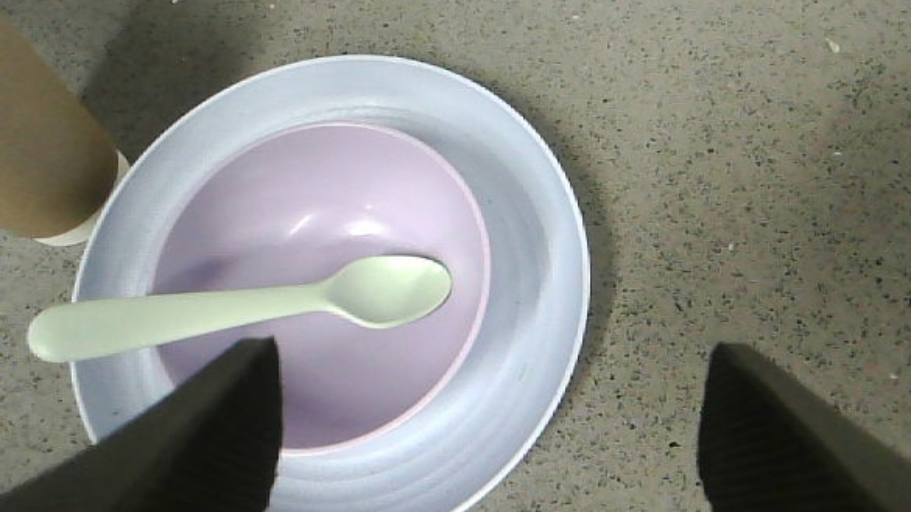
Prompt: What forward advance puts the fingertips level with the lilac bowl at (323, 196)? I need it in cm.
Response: Roughly 22.9cm ahead of the tips.

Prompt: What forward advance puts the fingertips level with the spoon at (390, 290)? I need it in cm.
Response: Roughly 19.8cm ahead of the tips.

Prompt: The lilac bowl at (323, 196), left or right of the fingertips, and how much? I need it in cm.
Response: 7.8cm left, approximately.

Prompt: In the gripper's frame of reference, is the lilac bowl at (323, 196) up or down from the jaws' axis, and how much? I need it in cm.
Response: Go 5.5cm down.

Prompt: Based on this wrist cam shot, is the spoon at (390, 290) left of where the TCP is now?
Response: Yes

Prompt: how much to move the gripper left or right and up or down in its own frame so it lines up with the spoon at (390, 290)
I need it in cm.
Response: Move 4.5cm left and 8.7cm down.

